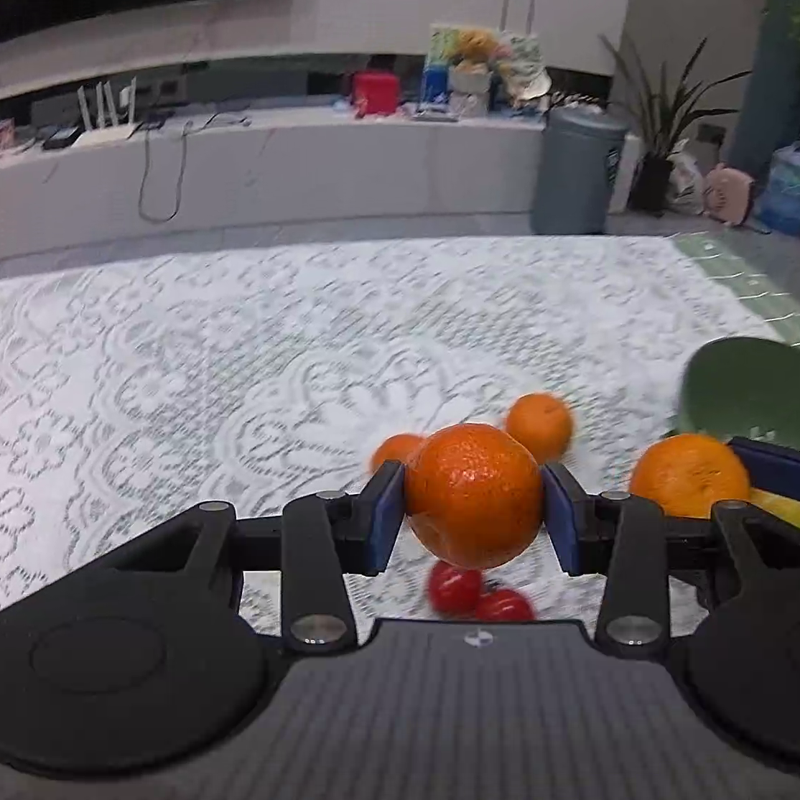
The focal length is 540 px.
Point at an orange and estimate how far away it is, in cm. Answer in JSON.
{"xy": [473, 487], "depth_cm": 13.2}
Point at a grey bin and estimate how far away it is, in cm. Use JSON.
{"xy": [581, 140], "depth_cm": 147.5}
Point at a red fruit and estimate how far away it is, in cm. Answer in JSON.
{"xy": [453, 590], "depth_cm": 24.4}
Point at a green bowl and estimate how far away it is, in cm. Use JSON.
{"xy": [745, 386], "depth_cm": 37.4}
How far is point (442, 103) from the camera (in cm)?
169.2
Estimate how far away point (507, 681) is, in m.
0.052
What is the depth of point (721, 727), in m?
0.042
